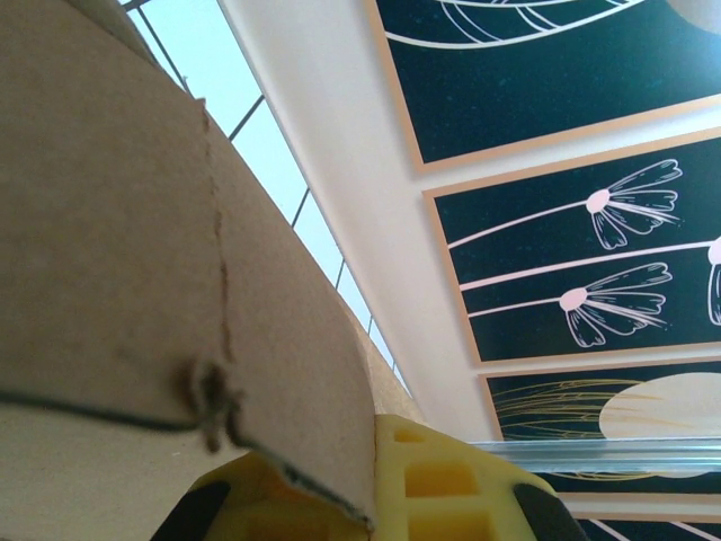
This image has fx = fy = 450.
Point column 309, row 97 has a depth from the camera of 0.429 metres.
The Euclidean distance from point column 309, row 97 to point column 651, row 404 measures 0.681 metres.
Point column 619, row 202 appears at a camera distance of 0.462 metres.
From the viewpoint of this photo, point column 651, row 404 is 0.689 metres away.
The camera is separated from point column 700, row 443 by 0.728 metres.
Given point column 679, row 322 and point column 452, row 409, the farther one from the lens is point column 452, row 409.
